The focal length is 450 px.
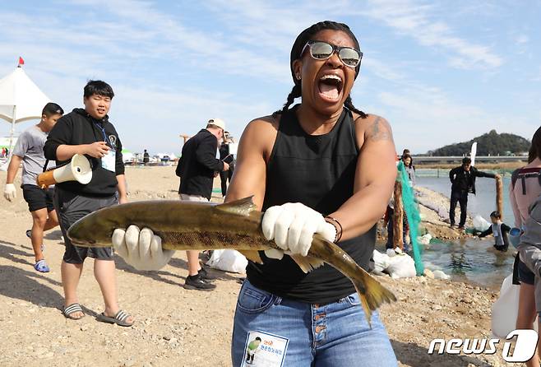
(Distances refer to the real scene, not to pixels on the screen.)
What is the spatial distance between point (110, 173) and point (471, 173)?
13546 millimetres

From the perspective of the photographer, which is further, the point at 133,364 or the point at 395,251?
the point at 395,251

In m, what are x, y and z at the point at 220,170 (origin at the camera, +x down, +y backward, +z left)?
(-0.20, -6.97, 0.78)

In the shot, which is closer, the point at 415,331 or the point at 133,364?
the point at 133,364

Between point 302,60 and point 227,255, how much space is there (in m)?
5.56

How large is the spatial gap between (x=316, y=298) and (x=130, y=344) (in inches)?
132

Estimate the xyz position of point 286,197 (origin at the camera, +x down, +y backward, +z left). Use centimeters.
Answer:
(7, -236, -8)

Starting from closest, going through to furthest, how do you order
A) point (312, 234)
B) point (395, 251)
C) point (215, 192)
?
point (312, 234), point (395, 251), point (215, 192)

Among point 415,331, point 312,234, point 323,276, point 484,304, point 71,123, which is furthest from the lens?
point 484,304

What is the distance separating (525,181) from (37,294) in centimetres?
594

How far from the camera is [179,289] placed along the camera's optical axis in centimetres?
681

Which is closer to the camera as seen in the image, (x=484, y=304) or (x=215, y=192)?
(x=484, y=304)

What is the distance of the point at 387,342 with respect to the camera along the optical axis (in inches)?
89.4

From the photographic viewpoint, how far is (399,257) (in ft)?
30.1

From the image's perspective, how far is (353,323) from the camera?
2236 millimetres

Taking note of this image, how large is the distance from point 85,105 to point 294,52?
3482mm

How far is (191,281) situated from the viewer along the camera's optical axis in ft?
22.4

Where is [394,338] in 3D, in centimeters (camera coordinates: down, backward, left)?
(200, -577, -159)

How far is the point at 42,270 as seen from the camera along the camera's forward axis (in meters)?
6.85

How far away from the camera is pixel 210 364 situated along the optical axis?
4648 mm

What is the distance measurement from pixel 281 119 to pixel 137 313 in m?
4.15

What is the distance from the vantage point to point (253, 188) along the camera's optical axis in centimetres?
237

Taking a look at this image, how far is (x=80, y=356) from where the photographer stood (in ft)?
14.7
